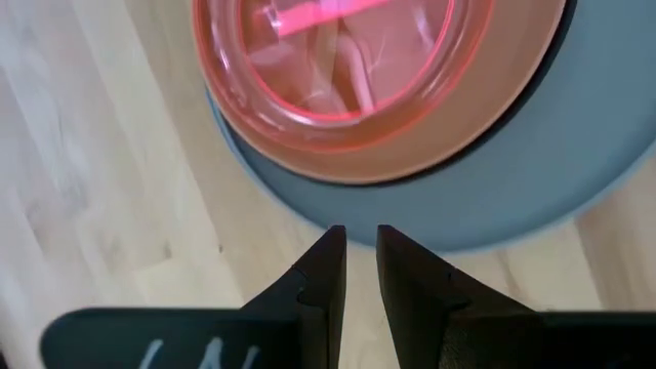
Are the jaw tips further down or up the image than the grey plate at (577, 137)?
down
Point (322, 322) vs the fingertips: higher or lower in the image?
lower
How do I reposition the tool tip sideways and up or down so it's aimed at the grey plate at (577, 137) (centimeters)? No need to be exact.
right by 12 / up by 2
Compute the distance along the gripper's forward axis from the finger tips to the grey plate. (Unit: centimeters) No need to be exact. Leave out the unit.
8
